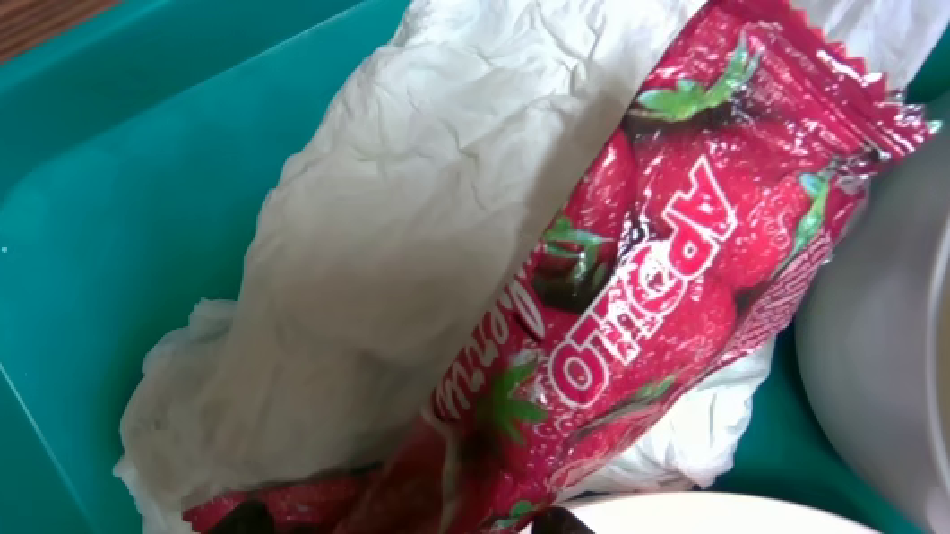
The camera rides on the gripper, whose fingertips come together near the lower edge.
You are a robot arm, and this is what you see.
Hey, is the napkin @ <368, 251> within 0.03 m of your fingertips right now? no
Please estimate the fingertips' distance from the teal tray @ <29, 251>. Use m. approximately 0.10 m
Is 0.04 m more than the distance from the fingertips to the wrapper @ <640, 285>? no
